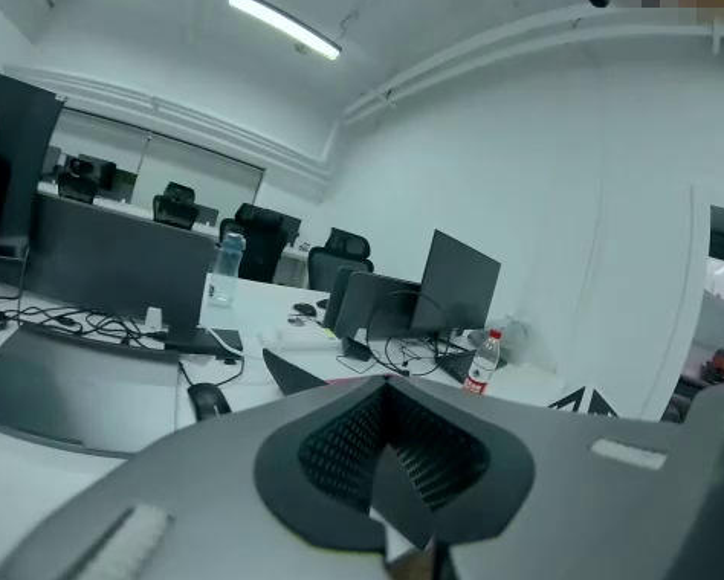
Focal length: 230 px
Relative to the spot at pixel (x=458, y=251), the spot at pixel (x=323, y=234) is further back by 8.2 feet.
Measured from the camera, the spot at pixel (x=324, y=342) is 2.3 feet away.
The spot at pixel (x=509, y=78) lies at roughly 4.0 feet from the camera.
